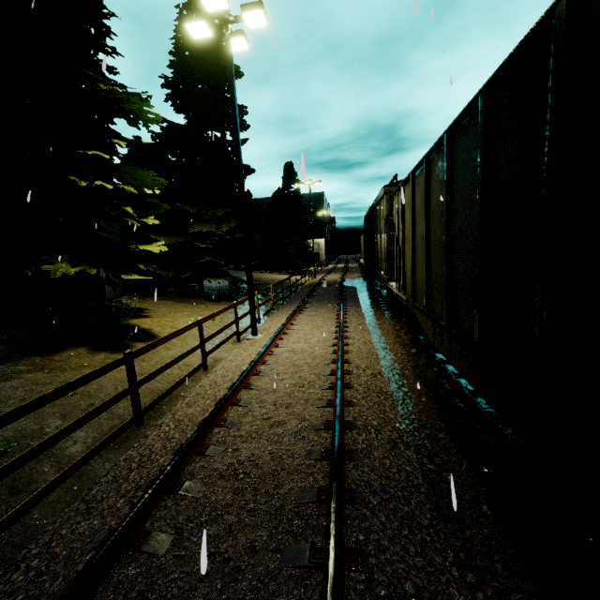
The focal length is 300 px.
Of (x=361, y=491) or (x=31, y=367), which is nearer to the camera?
(x=361, y=491)

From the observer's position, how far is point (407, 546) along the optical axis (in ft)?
9.27

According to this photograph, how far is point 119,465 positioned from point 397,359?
19.7 feet

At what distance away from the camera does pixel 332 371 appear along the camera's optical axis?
6754mm

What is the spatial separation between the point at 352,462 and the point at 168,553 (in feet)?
7.29

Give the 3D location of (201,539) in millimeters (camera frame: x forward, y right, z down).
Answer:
(3000, -989, 2395)

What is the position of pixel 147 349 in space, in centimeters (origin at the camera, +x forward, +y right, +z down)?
(572, -290, 94)

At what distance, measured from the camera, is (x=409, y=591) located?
8.03 ft

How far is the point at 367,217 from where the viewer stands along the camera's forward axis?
1847 cm

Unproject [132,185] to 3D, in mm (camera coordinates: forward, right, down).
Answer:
(9398, -5243, -3598)

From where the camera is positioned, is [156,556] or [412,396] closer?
[156,556]

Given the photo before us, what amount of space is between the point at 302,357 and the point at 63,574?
5806mm

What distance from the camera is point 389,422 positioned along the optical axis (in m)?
4.89

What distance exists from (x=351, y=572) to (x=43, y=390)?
6016 mm

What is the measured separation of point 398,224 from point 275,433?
651cm

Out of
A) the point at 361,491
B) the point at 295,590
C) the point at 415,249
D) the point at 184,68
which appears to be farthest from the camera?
the point at 184,68

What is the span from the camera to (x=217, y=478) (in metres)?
3.81

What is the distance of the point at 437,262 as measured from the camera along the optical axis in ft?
16.9

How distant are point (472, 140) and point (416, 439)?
4.08 meters

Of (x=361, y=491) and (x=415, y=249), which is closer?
(x=361, y=491)

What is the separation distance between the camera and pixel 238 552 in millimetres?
2840

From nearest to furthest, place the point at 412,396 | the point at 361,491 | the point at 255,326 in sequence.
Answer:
the point at 361,491, the point at 412,396, the point at 255,326

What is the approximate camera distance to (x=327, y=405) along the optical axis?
5348 millimetres
